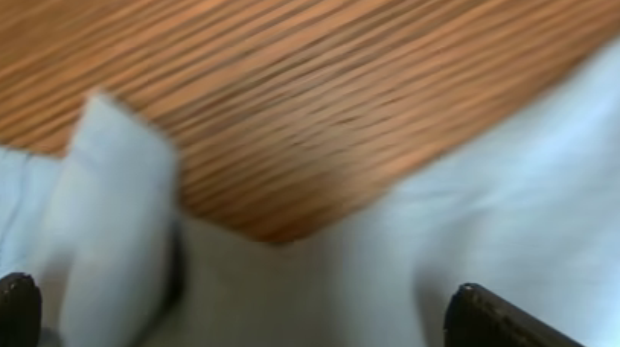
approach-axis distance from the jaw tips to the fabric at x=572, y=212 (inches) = 1.3
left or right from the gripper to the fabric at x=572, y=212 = right
